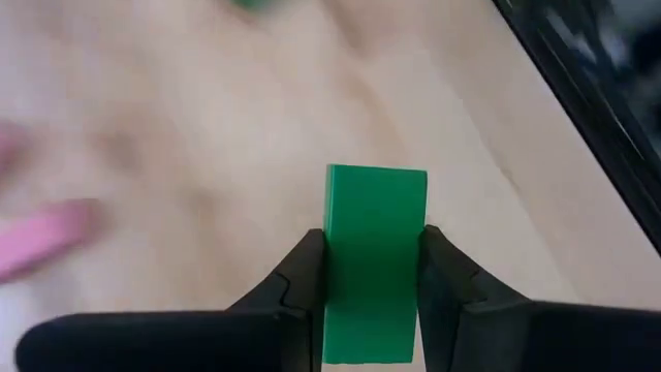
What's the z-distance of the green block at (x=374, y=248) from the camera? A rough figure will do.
Roughly 9 cm from the viewpoint.
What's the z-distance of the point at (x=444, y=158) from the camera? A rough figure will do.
Roughly 20 cm from the viewpoint.
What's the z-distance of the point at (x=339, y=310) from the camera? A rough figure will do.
Roughly 9 cm from the viewpoint.
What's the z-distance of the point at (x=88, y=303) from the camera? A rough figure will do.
Roughly 19 cm from the viewpoint.
